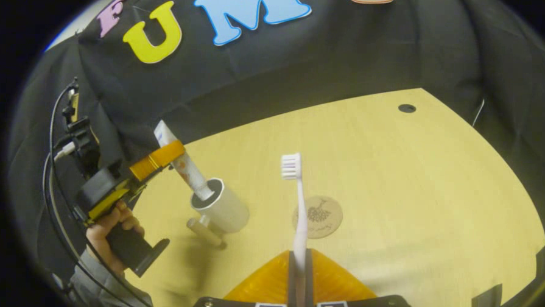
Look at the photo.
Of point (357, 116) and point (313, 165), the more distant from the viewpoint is point (357, 116).
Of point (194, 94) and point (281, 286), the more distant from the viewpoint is point (194, 94).
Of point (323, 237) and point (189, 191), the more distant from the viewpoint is point (189, 191).
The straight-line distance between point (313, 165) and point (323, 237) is 19.4 centimeters.
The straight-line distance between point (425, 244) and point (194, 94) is 88.0 centimeters.
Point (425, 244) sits 19.0 centimeters from the camera.
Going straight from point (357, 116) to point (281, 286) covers 56.6 centimeters.
